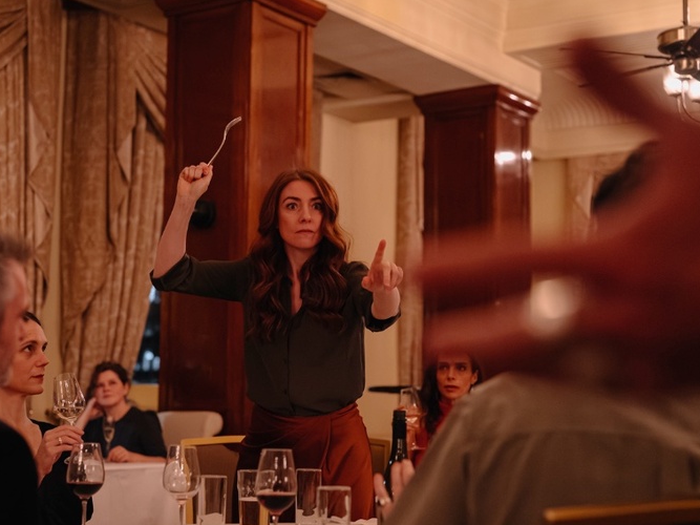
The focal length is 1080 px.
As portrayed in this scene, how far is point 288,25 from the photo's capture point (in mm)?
5480

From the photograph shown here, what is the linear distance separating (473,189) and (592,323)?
22.7 feet

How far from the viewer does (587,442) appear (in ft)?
2.83

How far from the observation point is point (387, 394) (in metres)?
8.43

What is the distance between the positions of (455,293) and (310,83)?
17.0ft

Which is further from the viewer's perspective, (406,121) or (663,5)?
(406,121)

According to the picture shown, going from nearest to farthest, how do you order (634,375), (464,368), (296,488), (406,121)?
1. (634,375)
2. (296,488)
3. (464,368)
4. (406,121)

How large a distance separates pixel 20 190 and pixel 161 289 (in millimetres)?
2821

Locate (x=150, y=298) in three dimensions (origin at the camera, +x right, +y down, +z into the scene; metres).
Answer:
(-1.22, 0.22, 6.58)

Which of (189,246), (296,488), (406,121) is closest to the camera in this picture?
(296,488)

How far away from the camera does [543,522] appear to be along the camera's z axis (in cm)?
92

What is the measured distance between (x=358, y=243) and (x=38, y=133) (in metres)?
3.28

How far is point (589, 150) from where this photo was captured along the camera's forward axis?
33.6 feet

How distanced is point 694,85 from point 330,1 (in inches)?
75.1

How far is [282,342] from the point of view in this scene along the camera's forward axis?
3021mm

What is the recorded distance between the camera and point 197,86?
5340 millimetres

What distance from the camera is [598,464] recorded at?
901mm

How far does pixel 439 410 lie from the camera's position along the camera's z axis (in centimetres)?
373

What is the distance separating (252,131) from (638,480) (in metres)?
4.41

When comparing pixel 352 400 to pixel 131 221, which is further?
pixel 131 221

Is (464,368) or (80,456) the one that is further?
(464,368)

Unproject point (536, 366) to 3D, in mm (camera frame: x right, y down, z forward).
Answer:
(104, 58, 604)

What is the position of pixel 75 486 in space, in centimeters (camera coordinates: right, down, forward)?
(-56, 46, 218)
